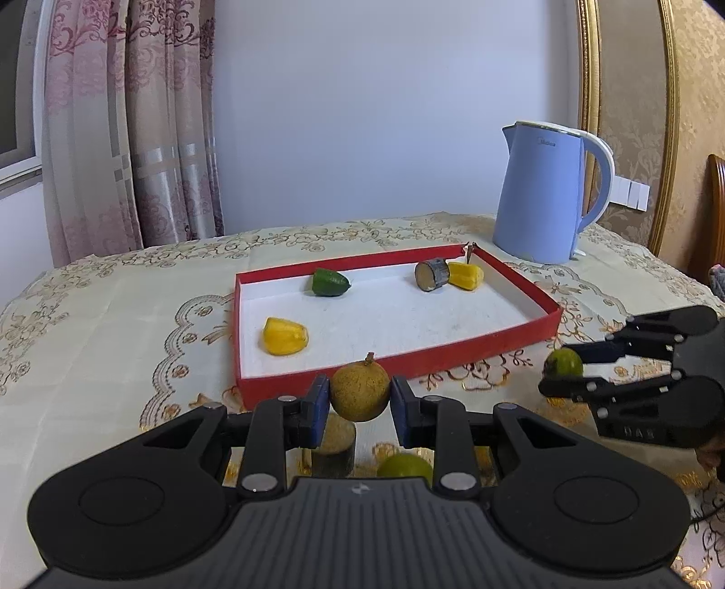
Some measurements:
nearer of the spot at pixel (x=261, y=178) and the spot at pixel (x=384, y=81) = the spot at pixel (x=384, y=81)
the spot at pixel (x=331, y=329) camera distance = 339 mm
the spot at pixel (x=601, y=198)-to-spot at pixel (x=357, y=52) depth gap = 474 mm
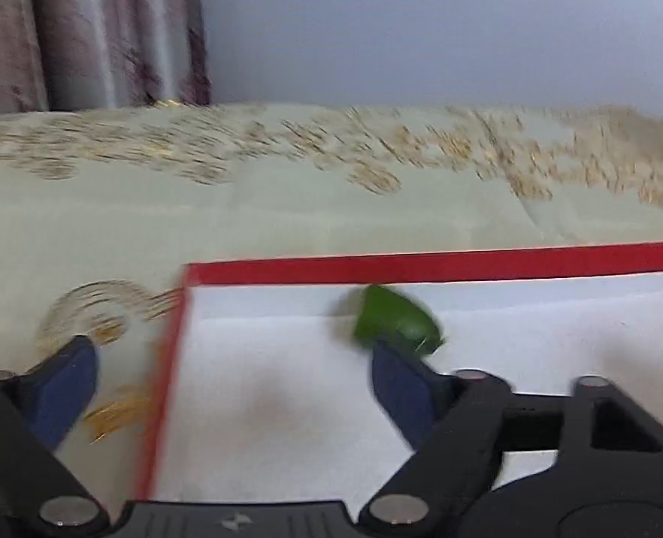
nearer of the spot at pixel (x=28, y=263) and the spot at pixel (x=410, y=335) = the spot at pixel (x=410, y=335)
the spot at pixel (x=40, y=237) camera distance = 330 mm
the spot at pixel (x=408, y=133)-to-spot at pixel (x=368, y=31) depth gap = 580 mm
